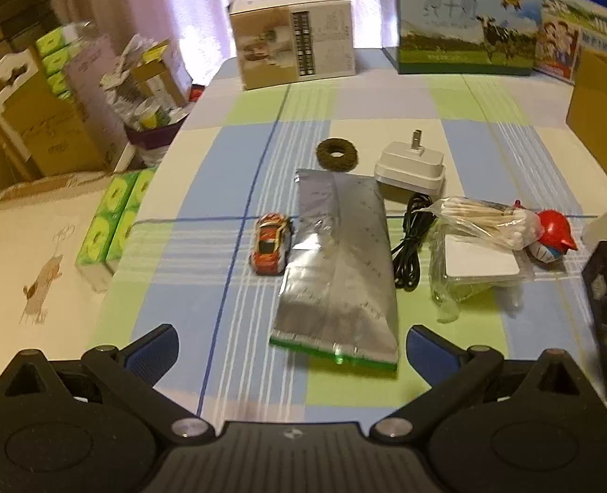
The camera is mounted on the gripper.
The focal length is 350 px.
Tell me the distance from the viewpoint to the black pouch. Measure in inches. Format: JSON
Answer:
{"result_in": null}
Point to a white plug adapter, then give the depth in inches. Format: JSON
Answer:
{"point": [411, 170], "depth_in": 11.8}
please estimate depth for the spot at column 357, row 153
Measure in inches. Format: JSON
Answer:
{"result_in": 14.4}
